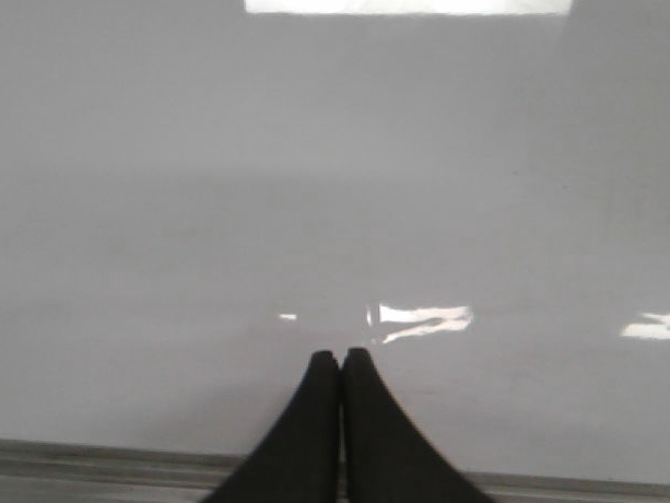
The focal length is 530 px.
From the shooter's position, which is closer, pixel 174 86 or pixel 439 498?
pixel 439 498

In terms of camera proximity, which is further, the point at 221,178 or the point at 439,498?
the point at 221,178

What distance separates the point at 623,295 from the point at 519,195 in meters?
0.039

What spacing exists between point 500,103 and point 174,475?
13.2 cm

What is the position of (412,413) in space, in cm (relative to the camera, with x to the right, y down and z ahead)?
(2.1, 4.4, 14.5)

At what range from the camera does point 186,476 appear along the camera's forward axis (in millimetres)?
140

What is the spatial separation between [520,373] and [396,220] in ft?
0.175

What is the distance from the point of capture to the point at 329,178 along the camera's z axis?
149mm

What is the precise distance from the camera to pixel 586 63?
150mm

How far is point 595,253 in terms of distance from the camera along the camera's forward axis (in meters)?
0.148

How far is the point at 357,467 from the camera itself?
0.073 metres

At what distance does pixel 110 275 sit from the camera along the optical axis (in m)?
0.149

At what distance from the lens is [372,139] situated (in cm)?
15.0

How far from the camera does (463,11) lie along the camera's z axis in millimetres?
151

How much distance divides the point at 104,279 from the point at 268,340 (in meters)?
0.048

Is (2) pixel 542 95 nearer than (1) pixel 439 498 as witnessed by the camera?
No

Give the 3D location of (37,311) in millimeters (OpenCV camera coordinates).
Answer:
(-81, 16, 148)

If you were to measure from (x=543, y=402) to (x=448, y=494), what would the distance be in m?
0.092

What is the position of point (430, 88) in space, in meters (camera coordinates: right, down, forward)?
(0.027, -0.046, 0.150)

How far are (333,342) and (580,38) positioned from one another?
0.360ft

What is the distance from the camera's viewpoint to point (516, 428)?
0.474 ft
